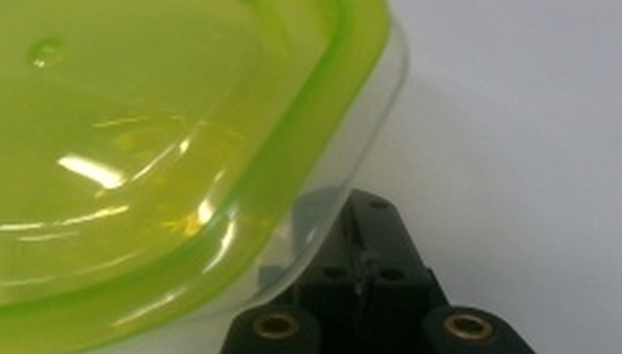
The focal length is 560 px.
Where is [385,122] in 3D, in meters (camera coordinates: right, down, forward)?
(0.020, -0.014, 0.151)

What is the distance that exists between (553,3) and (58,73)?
152mm

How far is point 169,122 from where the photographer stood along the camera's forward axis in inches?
5.60

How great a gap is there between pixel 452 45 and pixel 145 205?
103 mm

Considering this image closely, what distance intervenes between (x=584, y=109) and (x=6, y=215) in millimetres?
150

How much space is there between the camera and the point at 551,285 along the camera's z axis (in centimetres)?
12.9

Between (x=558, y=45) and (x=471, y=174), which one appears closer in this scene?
(x=471, y=174)

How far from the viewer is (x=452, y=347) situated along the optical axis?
0.069 meters

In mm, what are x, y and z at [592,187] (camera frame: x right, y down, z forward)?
(70, 3, 143)

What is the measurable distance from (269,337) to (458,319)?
0.99 inches

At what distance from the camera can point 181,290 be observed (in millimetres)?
107

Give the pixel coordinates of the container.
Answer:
(60,122)

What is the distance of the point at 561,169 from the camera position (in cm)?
14.6

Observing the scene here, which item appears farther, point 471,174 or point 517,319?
point 471,174

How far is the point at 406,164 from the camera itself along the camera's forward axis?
0.485 feet

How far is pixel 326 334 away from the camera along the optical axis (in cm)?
7.8

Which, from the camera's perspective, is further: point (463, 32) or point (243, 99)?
point (463, 32)

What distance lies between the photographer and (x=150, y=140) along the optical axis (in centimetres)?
13.8
